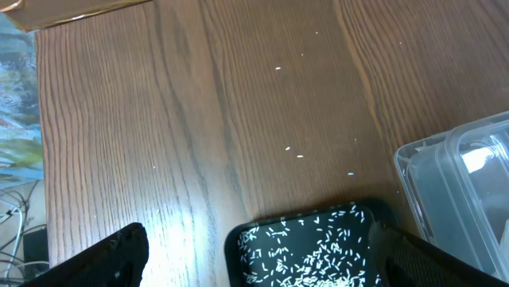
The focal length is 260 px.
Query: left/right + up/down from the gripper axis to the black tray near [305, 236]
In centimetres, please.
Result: right by 5.9 centimetres / down by 16.4 centimetres
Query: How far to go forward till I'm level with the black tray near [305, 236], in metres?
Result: approx. 0.160 metres
